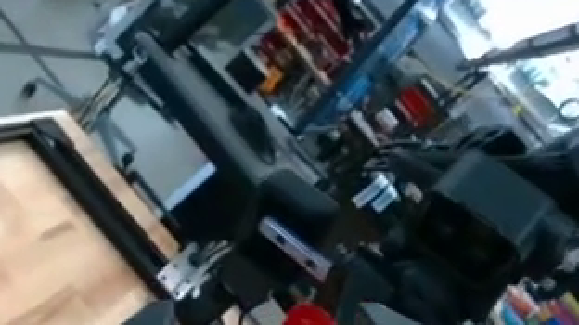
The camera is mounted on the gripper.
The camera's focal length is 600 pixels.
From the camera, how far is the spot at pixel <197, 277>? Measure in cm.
95.0 cm
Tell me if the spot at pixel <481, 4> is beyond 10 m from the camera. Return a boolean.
false
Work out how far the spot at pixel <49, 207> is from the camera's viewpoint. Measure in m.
0.788 m
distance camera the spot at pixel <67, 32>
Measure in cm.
379.5 cm
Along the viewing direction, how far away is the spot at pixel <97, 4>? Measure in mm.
4731 mm
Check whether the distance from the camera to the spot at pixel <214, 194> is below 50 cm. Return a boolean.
false
